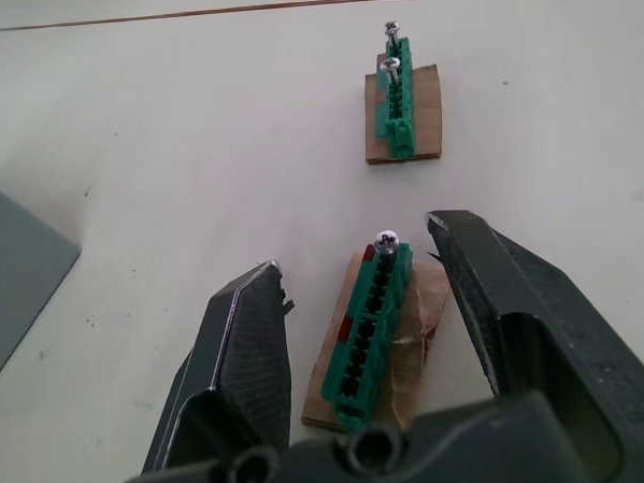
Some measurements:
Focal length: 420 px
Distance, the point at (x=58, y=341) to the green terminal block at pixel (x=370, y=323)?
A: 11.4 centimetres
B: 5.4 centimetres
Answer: A
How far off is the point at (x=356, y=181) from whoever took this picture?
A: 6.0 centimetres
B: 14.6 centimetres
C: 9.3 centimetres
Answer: B
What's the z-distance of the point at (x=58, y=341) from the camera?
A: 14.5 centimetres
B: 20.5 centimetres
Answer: A
